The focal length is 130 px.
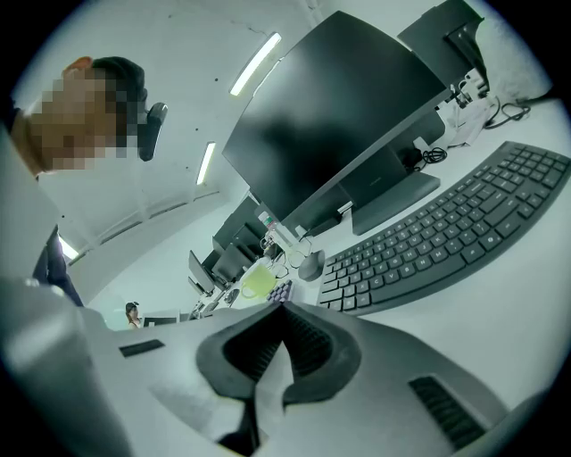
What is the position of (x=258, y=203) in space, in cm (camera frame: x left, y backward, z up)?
(21.6, -104.6, 22.8)

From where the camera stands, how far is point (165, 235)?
111.11 inches

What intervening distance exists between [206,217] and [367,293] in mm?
4434

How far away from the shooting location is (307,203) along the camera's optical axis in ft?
1.120

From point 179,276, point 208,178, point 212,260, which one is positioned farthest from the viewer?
point 208,178

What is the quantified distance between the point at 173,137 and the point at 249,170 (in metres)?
3.005

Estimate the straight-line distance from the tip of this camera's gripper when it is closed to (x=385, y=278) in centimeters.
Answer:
12.6

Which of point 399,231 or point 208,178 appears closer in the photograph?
point 399,231

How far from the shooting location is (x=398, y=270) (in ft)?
0.416

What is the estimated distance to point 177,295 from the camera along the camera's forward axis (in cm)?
238.3

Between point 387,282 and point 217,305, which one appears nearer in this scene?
point 387,282

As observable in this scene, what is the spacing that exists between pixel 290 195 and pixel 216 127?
3.398 metres

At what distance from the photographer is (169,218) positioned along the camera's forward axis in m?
3.075

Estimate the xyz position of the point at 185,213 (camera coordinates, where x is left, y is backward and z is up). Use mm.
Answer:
(2937, -3408, 527)

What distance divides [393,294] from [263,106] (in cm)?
44.0

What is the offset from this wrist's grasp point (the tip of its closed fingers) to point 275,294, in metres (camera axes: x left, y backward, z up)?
(0.016, -0.181, -0.087)

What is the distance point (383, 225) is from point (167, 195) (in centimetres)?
435.9

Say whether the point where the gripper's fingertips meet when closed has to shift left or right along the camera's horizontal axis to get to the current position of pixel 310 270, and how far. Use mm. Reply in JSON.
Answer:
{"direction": "right", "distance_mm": 61}

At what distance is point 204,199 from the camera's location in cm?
401.2

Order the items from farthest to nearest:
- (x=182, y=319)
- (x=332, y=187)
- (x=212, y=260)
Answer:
(x=212, y=260) > (x=332, y=187) > (x=182, y=319)

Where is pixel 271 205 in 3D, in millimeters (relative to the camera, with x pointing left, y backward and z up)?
(41, -393, 77)

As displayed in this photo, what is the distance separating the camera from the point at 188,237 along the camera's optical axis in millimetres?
3172

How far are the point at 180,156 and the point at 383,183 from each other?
363.8cm

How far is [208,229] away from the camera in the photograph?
3.620 m

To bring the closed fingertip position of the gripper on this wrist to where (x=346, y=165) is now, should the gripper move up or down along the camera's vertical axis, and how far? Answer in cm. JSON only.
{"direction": "up", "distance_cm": 19.5}

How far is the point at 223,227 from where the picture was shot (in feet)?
3.720

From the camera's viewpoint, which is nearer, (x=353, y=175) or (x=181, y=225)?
(x=353, y=175)
